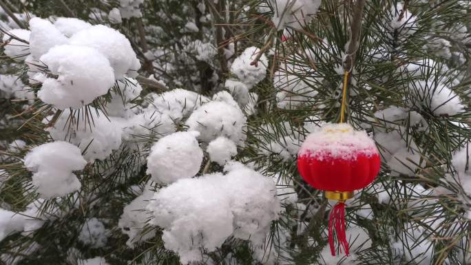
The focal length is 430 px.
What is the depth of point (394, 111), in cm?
39.1
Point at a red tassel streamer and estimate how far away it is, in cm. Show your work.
Position in the image: (339, 228)
Edge pixels: (335, 255), (337, 203)
Span in pixels = sqrt((337 - 335)**2 + (255 - 203)**2) = 52 px
Actual span ~ 4.1 cm
Distance = focal length * actual span / span in pixels = 430 * 4.1 / 52 = 33.9 cm
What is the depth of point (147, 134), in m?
0.479
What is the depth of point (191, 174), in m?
0.384
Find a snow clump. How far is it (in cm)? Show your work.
Position in the image: (55, 168)
Edge pixels: (50, 142), (60, 195)
Span in pixels = sqrt((60 - 50)**2 + (195 - 142)**2) = 54 px
Actual span ~ 4.8 cm
Distance = focal length * actual span / span in pixels = 430 * 4.8 / 54 = 38.2 cm
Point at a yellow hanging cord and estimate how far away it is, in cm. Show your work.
Position in the image: (343, 97)
Edge pixels: (341, 122), (346, 71)
Span in pixels = sqrt((346 - 341)**2 + (122 - 71)**2) = 51 px
Actual span ~ 3.9 cm
Distance = focal length * actual span / span in pixels = 430 * 3.9 / 51 = 32.9 cm
